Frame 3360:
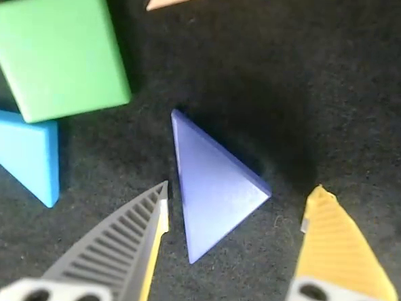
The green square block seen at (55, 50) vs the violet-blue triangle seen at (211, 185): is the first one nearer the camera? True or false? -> True
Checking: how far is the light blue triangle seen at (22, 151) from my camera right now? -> About 0.110 m
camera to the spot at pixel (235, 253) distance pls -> About 0.150 m
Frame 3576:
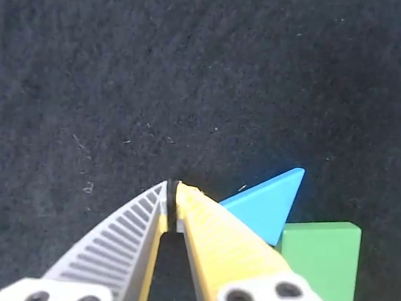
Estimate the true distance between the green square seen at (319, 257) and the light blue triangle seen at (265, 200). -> About 0.036 m
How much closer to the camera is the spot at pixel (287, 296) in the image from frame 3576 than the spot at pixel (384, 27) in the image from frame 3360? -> 0.032 m
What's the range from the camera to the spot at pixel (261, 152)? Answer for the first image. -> About 0.126 m
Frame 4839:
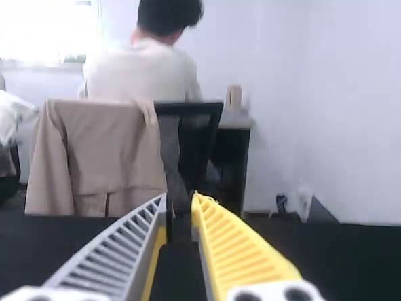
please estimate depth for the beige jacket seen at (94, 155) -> About 0.770 m
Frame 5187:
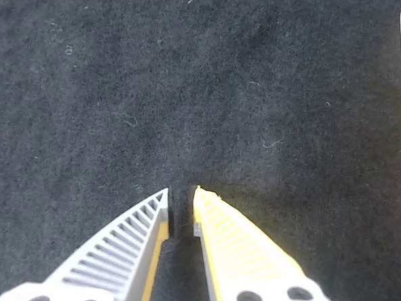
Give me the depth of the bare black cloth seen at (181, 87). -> About 0.146 m
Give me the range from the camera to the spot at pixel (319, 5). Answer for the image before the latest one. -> About 1.601 m
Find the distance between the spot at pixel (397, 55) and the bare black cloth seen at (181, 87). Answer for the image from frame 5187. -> About 0.101 m
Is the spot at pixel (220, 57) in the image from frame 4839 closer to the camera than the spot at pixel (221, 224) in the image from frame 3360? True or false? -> False
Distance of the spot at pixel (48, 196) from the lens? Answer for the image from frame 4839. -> About 0.733 m
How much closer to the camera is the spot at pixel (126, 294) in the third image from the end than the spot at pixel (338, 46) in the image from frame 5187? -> 0.071 m
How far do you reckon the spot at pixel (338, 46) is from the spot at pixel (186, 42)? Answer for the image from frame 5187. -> About 0.072 m
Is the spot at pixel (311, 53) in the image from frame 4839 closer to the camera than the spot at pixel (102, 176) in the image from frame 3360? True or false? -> False
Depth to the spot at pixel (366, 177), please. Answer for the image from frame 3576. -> About 0.144 m
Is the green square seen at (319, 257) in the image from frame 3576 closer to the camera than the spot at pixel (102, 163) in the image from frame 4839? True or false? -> True
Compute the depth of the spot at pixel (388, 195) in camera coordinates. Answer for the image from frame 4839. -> About 1.142 m
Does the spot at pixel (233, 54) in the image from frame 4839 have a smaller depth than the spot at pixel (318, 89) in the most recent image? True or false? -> False
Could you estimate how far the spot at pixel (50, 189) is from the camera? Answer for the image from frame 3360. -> About 0.118 m
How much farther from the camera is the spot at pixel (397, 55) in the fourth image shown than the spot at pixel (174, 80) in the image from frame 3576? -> 0.020 m
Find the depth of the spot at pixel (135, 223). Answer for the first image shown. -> About 0.102 m
